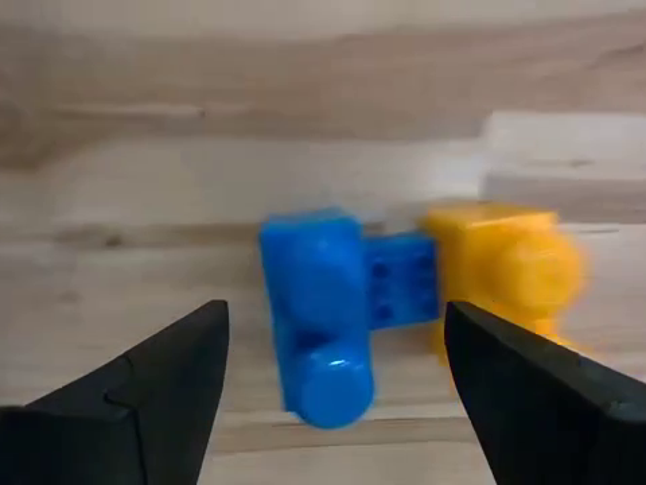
Compute the depth of the blue block seen at (319, 317) in camera coordinates.
5.0 inches

What is the distance between the camera and the yellow block seen at (501, 275)?
5.2 inches

Work out how far point (354, 183) is from the camera's viewpoint.
6.9 inches

Say the depth of point (388, 186).
6.9 inches

What distance is there between the yellow block seen at (501, 275) and point (86, 349)?
6.4 inches

